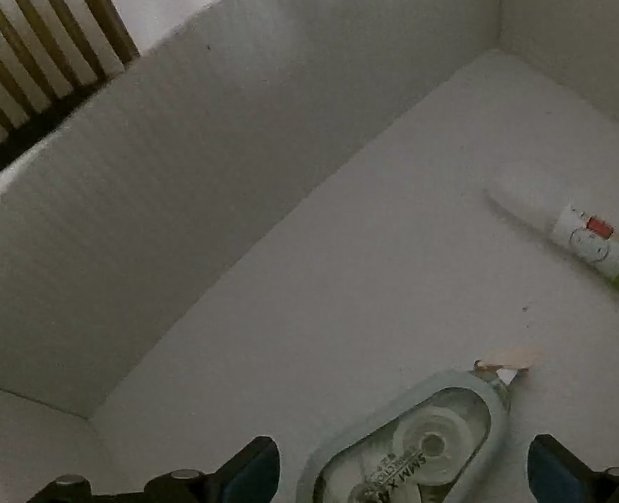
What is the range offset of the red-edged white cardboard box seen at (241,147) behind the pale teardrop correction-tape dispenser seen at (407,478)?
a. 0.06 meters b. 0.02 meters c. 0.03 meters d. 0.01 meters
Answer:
a. 0.06 meters
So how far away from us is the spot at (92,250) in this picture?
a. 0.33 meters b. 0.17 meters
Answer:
b. 0.17 meters
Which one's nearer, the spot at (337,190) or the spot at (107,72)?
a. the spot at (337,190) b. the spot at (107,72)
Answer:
a. the spot at (337,190)
